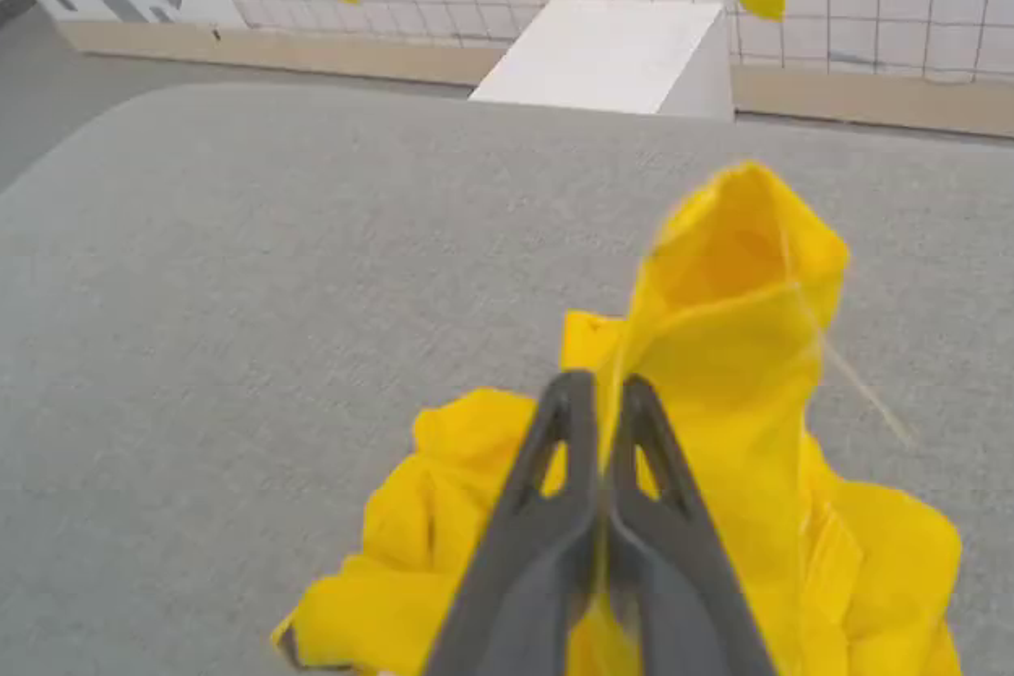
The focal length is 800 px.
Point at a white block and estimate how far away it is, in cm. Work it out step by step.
Pixel: (610, 55)
Edge pixels: (508, 48), (727, 62)
Apparent size = sqrt((727 - 508)**2 + (62 - 48)**2) = 219 px
Actual size ~ 24.4 cm
Depth = focal length * actual size / apparent size = 800 * 24.4 / 219 = 89.1 cm
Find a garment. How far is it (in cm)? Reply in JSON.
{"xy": [841, 550], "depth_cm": 21.5}
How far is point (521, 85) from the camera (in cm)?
85.6
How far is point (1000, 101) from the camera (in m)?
0.819
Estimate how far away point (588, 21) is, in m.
0.912
